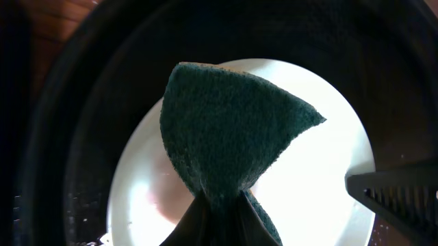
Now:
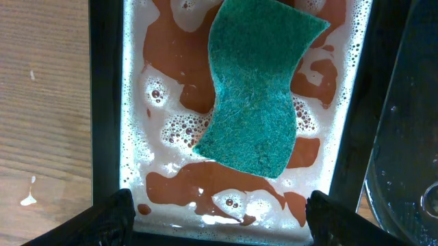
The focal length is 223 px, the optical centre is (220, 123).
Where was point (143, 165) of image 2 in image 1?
out of view
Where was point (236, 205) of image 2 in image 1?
out of view
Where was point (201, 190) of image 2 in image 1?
out of view
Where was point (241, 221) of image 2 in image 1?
out of view
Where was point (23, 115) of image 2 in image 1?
out of view
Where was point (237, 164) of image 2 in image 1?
out of view
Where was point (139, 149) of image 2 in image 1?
out of view
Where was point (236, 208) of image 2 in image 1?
out of view
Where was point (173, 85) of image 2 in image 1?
out of view
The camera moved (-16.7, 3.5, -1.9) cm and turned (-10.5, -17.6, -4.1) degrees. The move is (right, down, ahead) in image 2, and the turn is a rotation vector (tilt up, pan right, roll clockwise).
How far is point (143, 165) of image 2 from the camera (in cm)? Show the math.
Same point in image 1: out of view, so can't triangulate
Estimated depth: about 18.3 cm
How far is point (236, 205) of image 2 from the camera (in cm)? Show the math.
Same point in image 1: out of view, so can't triangulate
Estimated depth: about 18.9 cm
